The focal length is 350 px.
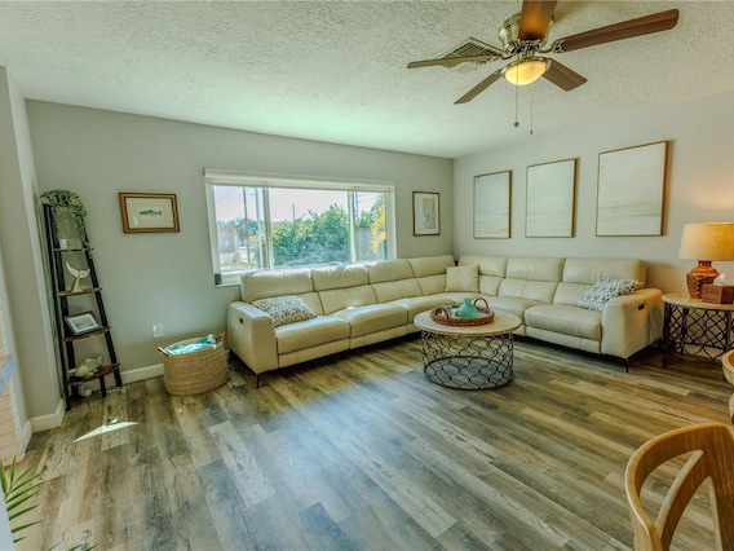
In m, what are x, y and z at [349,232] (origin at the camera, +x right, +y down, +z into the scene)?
(-0.22, -0.57, 4.65)

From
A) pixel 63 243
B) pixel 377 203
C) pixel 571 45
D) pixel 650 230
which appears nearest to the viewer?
pixel 571 45

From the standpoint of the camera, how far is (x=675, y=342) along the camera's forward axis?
3.36m

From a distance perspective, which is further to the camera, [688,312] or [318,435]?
[688,312]

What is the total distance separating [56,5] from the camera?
5.61 ft

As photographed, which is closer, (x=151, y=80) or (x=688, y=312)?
(x=151, y=80)

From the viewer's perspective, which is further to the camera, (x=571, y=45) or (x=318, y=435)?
(x=318, y=435)

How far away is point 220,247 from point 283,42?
7.30ft

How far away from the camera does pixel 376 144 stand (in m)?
4.40

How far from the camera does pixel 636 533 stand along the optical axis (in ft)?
1.82

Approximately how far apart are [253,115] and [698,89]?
3770 millimetres

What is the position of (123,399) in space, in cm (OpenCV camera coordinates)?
(-193, 98, 291)

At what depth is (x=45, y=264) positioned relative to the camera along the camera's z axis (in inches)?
109

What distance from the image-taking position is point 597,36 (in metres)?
1.61

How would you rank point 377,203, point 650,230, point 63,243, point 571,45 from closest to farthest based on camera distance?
point 571,45 → point 63,243 → point 650,230 → point 377,203

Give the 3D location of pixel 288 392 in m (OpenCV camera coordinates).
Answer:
(-0.63, 0.95, 2.90)

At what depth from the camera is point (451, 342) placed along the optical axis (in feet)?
13.0

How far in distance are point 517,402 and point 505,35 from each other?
7.53 feet

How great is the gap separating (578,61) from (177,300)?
12.3 feet

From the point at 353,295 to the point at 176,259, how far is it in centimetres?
185

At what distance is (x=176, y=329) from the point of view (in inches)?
135

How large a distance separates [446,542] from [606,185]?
3805mm

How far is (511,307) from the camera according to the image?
3881mm
